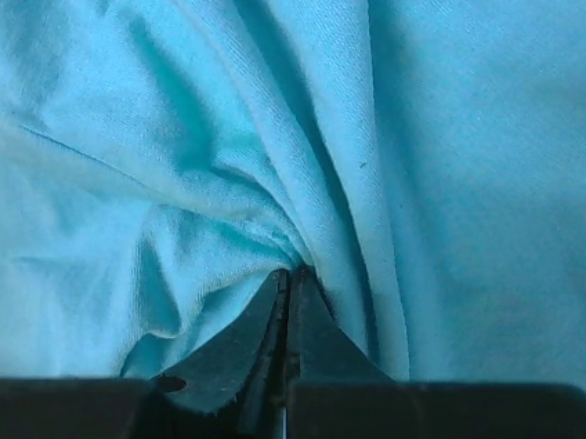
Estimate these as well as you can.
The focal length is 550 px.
the spot at pixel [365, 283] camera range (inches) = 5.2
closest between the spot at pixel [134, 216] and the spot at pixel [346, 253] = spot at pixel [346, 253]
depth at the spot at pixel [317, 171] (inches) = 5.0
Euclidean the spot at pixel [134, 216]–the spot at pixel [365, 283] (inches) = 2.7
depth at the spot at pixel [7, 97] (inches) = 6.0
camera depth of the spot at pixel [459, 307] (inches) = 5.2
estimated depth of the spot at pixel [365, 135] (inches) = 4.7
